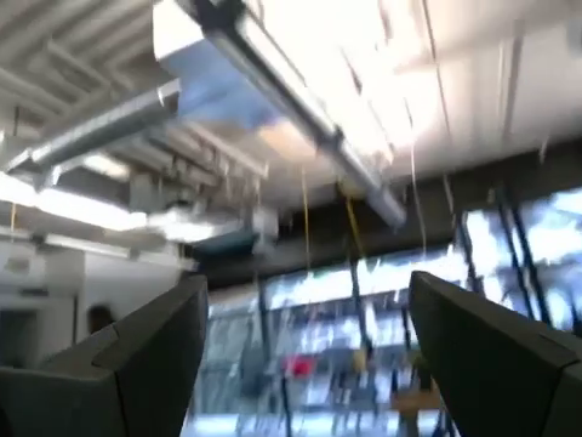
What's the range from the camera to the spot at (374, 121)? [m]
3.38 m

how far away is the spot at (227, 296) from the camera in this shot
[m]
5.27 m

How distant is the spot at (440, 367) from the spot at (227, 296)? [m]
5.35 m

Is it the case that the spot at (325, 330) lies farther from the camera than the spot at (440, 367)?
yes

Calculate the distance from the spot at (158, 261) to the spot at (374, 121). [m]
3.28 m

